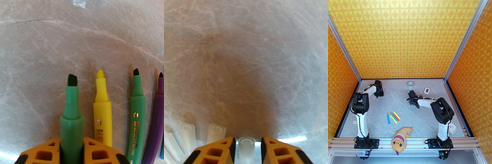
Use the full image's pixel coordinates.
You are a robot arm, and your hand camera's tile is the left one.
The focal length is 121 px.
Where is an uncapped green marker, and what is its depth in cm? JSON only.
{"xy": [71, 122], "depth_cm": 6.6}
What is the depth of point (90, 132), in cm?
9.6
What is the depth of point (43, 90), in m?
0.10
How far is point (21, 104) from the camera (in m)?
0.10
